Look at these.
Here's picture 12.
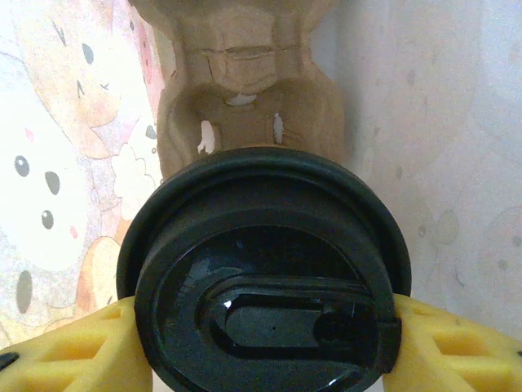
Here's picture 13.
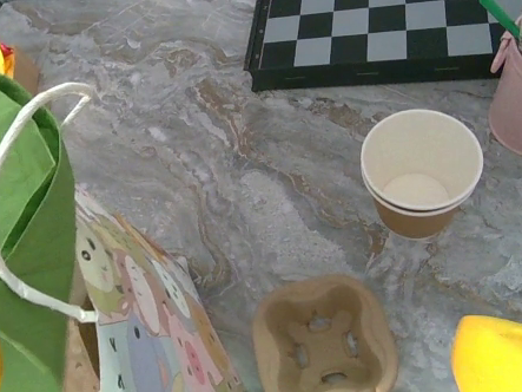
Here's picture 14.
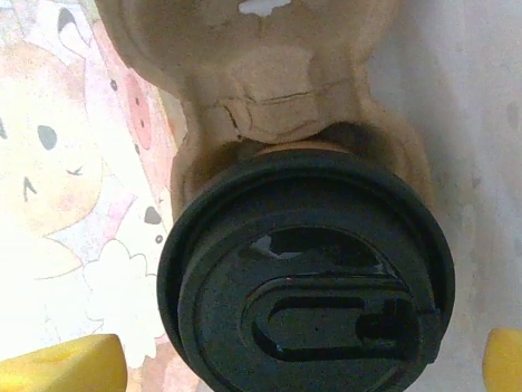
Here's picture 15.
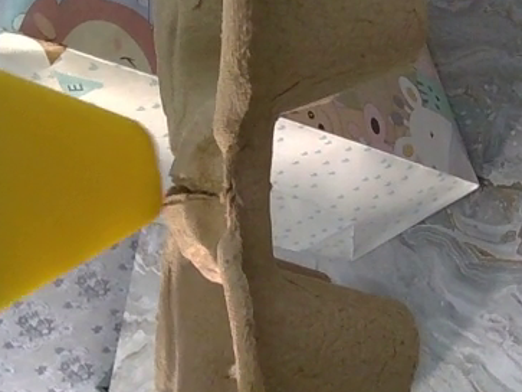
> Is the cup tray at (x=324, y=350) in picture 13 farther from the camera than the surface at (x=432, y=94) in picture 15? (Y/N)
Y
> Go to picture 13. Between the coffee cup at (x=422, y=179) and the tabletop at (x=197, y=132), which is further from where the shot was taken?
the tabletop
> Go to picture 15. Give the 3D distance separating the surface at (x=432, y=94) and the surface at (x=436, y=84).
2.2 cm
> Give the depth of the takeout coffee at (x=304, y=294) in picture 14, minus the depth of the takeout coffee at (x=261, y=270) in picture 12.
3.9 cm
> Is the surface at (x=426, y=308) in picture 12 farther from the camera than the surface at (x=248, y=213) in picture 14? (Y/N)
N
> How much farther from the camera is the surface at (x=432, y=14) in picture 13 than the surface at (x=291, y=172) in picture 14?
38.8 cm
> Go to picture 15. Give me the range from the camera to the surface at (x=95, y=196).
7.6 cm
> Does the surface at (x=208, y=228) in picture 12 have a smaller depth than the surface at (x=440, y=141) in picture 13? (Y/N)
Y
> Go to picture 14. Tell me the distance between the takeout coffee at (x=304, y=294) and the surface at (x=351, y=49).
9.0 cm
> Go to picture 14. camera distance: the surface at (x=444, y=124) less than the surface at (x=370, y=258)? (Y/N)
N
